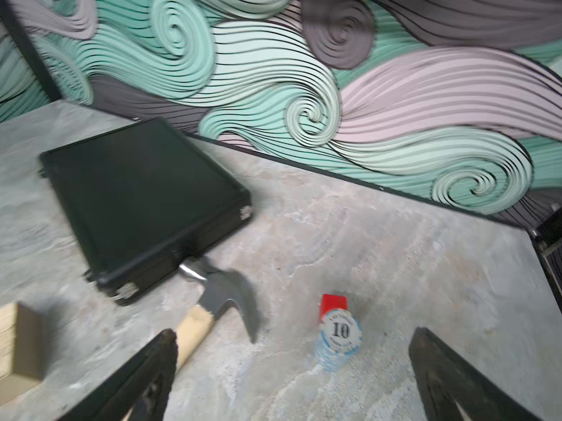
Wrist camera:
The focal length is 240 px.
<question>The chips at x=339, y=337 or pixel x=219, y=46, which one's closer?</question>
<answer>chips at x=339, y=337</answer>
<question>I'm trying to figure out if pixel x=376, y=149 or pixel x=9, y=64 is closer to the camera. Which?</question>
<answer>pixel x=376, y=149</answer>
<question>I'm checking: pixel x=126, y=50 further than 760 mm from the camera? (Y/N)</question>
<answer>N</answer>
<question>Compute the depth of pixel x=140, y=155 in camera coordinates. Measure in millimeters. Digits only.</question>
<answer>409</answer>
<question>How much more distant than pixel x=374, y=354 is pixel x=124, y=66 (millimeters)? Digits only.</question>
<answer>303</answer>
